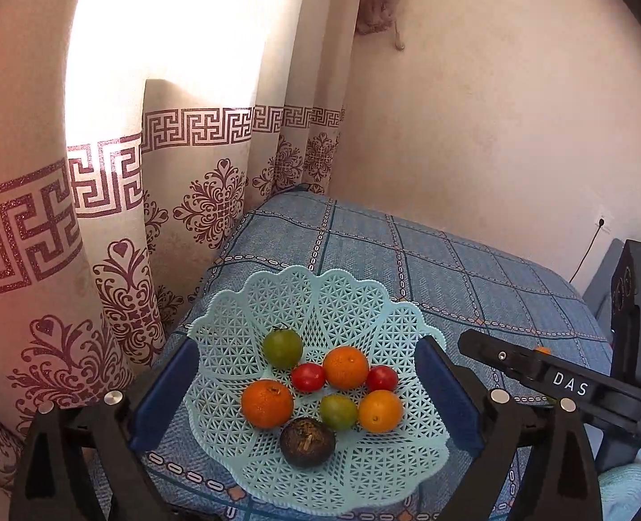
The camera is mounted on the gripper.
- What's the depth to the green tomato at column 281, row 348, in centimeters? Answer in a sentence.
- The green tomato at column 281, row 348 sits 21.9 cm from the camera.
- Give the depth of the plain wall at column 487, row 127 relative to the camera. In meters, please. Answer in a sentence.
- From where the picture was taken, the plain wall at column 487, row 127 is about 0.921 m away.
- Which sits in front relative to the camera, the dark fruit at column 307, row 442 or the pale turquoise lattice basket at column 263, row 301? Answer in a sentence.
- Between the dark fruit at column 307, row 442 and the pale turquoise lattice basket at column 263, row 301, the one more in the foreground is the dark fruit.
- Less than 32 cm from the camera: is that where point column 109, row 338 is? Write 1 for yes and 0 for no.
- 1
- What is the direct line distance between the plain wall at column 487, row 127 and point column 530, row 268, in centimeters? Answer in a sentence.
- The straight-line distance between the plain wall at column 487, row 127 and point column 530, row 268 is 72.5 cm.
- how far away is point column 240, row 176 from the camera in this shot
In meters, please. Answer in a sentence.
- Point column 240, row 176 sits 0.381 m from the camera.
